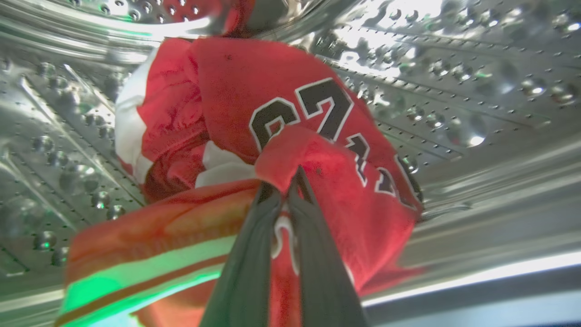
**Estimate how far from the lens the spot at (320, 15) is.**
Approximately 29.3 centimeters

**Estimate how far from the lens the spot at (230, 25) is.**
Approximately 28.7 centimeters

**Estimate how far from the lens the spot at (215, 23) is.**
Approximately 27.7 centimeters

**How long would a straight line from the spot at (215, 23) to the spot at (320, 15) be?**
Approximately 13.8 centimeters

